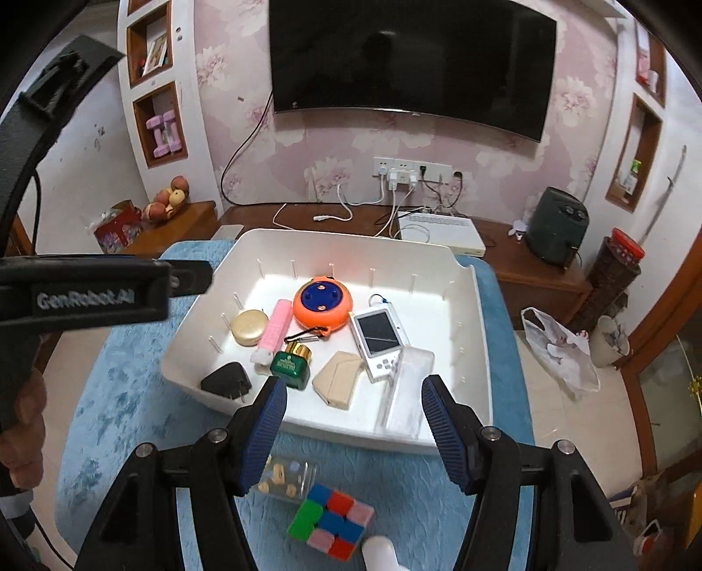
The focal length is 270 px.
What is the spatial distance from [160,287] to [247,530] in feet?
0.85

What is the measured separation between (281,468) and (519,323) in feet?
4.00

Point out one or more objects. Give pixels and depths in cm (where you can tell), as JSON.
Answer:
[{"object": "green jar", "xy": [291, 362], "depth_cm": 27.6}, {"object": "tan pouch", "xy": [340, 384], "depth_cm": 27.4}, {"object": "clear jar", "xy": [285, 481]}, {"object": "cube", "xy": [333, 525], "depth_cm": 16.2}]

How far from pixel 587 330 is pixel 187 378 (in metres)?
1.60

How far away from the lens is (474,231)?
0.98 meters

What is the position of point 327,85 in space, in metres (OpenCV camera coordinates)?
(-0.101, -0.808, 0.721)

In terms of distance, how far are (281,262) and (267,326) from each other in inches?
4.52

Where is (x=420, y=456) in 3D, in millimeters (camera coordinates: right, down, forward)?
(68, 151, 245)

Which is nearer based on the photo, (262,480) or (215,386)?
(262,480)

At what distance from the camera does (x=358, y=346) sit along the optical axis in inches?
12.75

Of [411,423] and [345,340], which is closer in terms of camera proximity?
[411,423]

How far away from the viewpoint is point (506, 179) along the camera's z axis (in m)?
0.97

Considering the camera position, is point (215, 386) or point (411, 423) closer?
point (411, 423)

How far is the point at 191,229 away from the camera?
911 millimetres

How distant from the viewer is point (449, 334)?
0.34m

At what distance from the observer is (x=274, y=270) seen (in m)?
0.41

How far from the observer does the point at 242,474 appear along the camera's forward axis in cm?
6.2

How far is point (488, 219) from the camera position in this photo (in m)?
1.14
